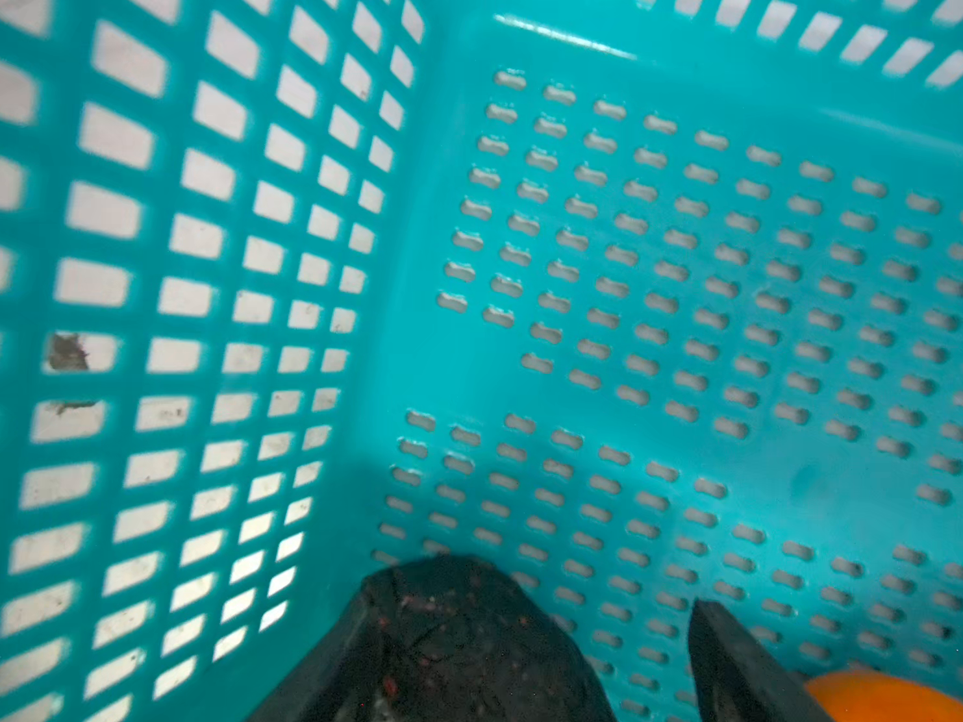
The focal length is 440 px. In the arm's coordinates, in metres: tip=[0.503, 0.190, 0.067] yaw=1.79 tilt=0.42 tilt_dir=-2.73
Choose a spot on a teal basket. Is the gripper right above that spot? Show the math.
Teal basket: at (665, 304)
Going straight down, the gripper lands at: (537, 534)
Offset right in the picture ≈ 0.039 m
Offset up in the picture ≈ 0.068 m
Picture right, in the arm's axes = (cos(yaw), sin(yaw)) = (cos(1.79), sin(1.79)) = (-0.217, 0.976)
Picture up, in the arm's axes = (-sin(yaw), cos(yaw)) = (-0.976, -0.217)
Move = offset right × picture right + offset up × picture up = 0.039 × (-0.217, 0.976) + 0.068 × (-0.976, -0.217) = (-0.075, 0.023) m
Goal = tip + move = (0.503, 0.190) + (-0.075, 0.023) = (0.428, 0.213) m
Distance to move = √((-0.075)² + 0.023²) = 0.078 m
Lined up (within 0.02 m)? 0.078 ≥ 0.02, so no
